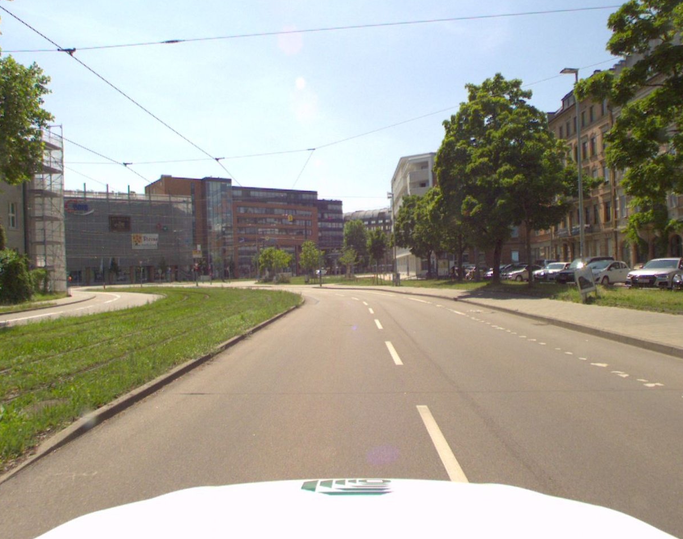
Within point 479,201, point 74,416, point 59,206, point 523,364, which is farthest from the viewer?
point 59,206

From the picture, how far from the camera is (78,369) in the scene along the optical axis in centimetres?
870

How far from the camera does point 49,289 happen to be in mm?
40940

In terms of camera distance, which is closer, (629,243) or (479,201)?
(479,201)

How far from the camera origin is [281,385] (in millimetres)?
7658

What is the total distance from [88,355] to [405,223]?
59662 millimetres

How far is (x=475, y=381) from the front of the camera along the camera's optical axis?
7.84 m

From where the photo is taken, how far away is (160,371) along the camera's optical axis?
8.07 m

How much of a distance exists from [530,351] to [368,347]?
3.24 m

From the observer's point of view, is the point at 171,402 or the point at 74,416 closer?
the point at 74,416

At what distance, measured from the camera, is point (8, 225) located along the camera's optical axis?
4222cm

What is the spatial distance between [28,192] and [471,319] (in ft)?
129

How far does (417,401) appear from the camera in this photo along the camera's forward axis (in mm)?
6610

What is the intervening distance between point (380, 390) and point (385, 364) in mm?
2177

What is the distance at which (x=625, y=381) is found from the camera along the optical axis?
780 centimetres

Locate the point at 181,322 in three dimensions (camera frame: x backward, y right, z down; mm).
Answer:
(-17170, -5019, 1620)

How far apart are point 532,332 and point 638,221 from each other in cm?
3776

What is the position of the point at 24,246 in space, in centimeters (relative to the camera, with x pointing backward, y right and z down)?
(-4371, -2534, -182)

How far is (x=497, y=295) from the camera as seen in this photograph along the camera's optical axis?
3049 centimetres

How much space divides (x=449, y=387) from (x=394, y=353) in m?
3.24

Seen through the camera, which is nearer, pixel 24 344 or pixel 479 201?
pixel 24 344

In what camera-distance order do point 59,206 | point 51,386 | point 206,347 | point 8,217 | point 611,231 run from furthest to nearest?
point 611,231
point 59,206
point 8,217
point 206,347
point 51,386

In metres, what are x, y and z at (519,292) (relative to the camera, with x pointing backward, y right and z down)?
(-28.96, 9.36, 1.20)
